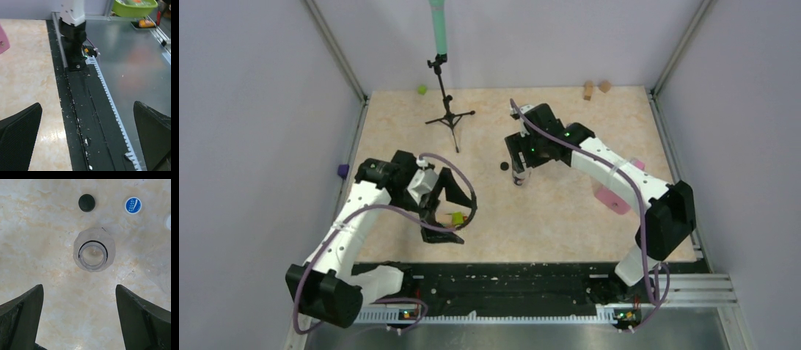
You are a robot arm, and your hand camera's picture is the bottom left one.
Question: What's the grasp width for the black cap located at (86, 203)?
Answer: The span of the black cap located at (86, 203) from edge to edge is 0.030 metres.

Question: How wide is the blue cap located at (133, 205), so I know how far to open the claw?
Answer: A gripper closing on the blue cap located at (133, 205) needs an opening of about 0.027 metres.

